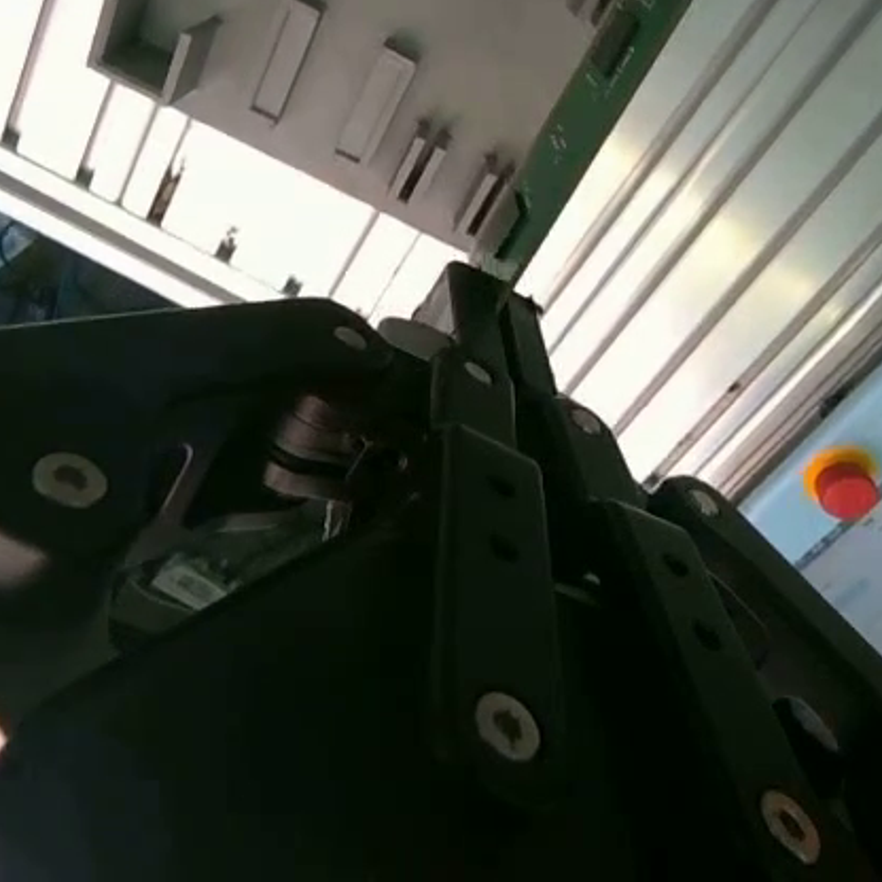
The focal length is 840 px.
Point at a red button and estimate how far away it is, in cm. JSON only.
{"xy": [847, 490], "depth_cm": 42.7}
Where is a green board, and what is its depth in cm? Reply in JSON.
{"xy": [645, 13], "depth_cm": 15.9}
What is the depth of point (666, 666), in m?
0.080
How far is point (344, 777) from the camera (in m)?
0.063
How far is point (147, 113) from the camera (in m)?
0.409
